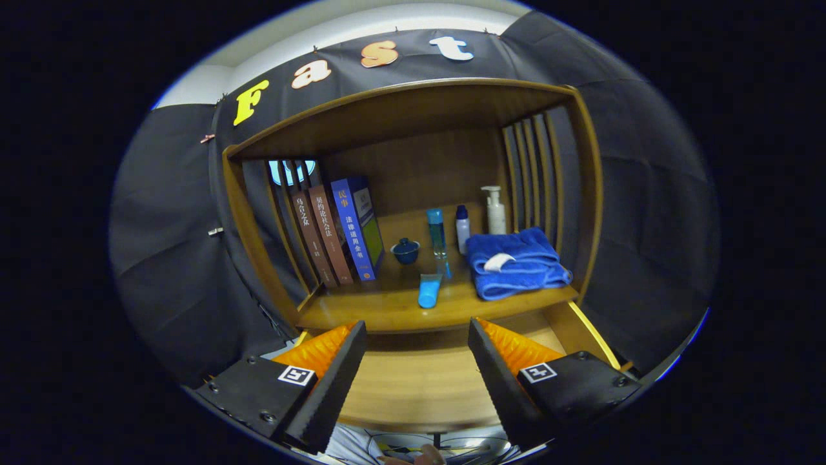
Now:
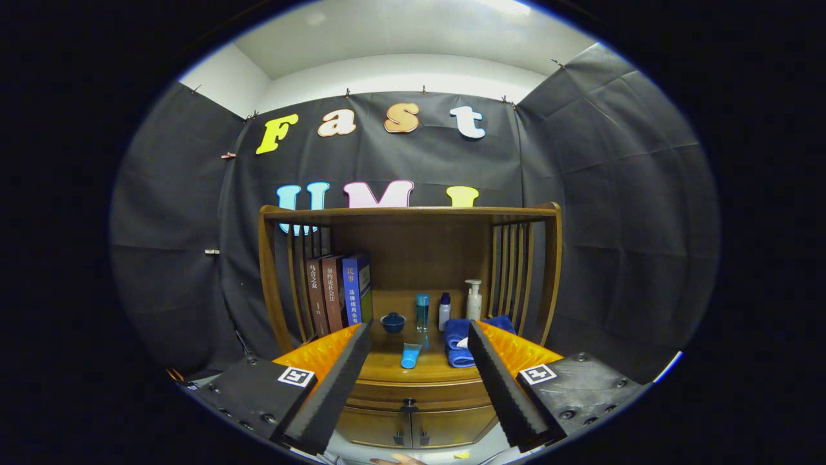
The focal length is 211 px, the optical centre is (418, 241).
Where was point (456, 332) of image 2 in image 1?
[481, 251]
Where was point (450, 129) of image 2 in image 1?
[434, 55]
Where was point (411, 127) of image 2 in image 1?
[390, 59]
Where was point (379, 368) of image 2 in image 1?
[393, 312]
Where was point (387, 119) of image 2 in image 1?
[363, 58]
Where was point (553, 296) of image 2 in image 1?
[595, 191]
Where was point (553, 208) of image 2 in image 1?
[569, 88]
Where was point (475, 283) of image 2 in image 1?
[493, 189]
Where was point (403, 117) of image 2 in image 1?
[380, 53]
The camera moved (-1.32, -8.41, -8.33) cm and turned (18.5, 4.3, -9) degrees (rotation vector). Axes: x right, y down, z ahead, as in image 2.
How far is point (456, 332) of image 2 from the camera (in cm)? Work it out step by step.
Match in image 1: (481, 251)
Lens distortion: too large to triangulate
Depth ≈ 44.1 cm
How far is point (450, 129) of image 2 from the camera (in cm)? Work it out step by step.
Match in image 1: (434, 55)
Lens distortion: too large to triangulate
Depth ≈ 97.1 cm
